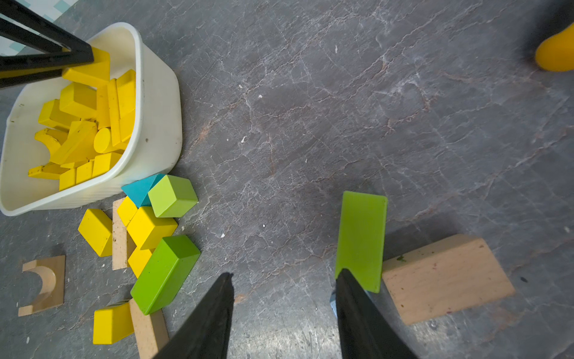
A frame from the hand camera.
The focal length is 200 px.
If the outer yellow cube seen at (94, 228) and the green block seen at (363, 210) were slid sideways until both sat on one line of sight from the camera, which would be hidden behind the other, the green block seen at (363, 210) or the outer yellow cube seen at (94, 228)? the outer yellow cube
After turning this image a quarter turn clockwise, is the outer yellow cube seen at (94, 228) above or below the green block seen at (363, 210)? above
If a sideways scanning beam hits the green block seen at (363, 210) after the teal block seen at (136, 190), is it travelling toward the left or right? right
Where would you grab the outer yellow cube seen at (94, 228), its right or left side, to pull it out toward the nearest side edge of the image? left
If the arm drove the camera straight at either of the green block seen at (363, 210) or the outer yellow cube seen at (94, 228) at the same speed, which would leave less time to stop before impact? the green block
